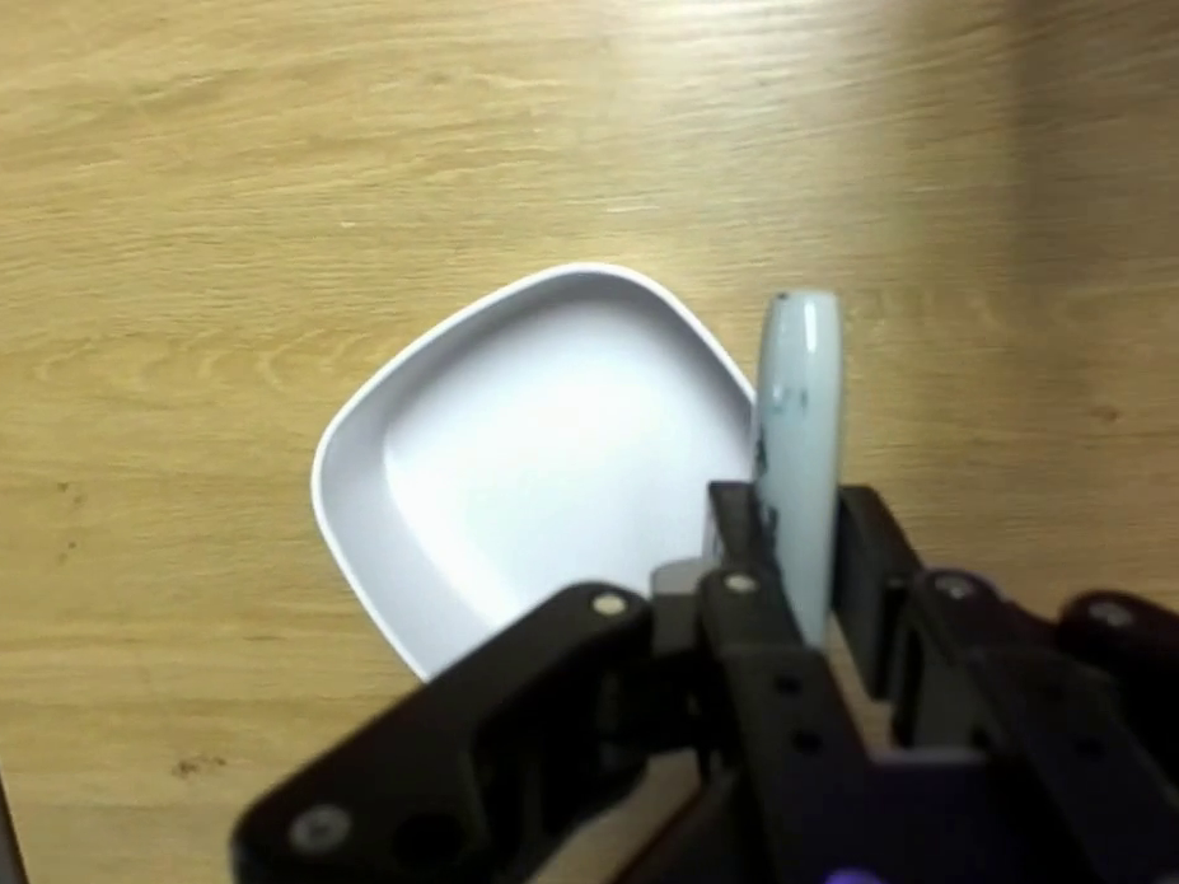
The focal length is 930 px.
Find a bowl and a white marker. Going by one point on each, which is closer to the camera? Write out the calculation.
Bowl: at (536, 472), depth ≈ 42.8 cm
White marker: at (803, 383), depth ≈ 15.9 cm
Depths: 15.9 < 42.8
Answer: white marker
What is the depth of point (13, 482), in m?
0.460
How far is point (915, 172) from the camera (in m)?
0.378
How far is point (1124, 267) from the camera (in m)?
0.379
